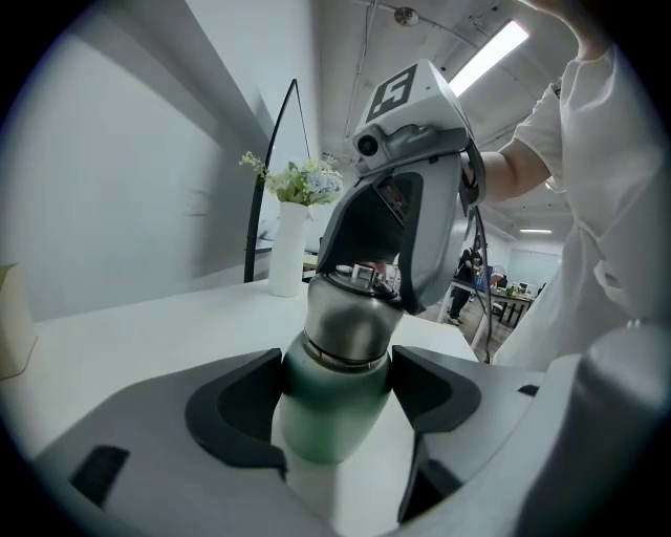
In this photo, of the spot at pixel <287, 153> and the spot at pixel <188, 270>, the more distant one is the spot at pixel <287, 153>.
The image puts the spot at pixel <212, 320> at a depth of 23.2 cm.
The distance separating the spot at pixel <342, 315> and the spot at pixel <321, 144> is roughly 435.9 cm.
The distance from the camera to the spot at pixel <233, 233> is 94.8 cm.
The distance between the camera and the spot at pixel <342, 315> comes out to 8.0 cm.
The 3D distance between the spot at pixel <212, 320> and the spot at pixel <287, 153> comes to 96.0 cm.
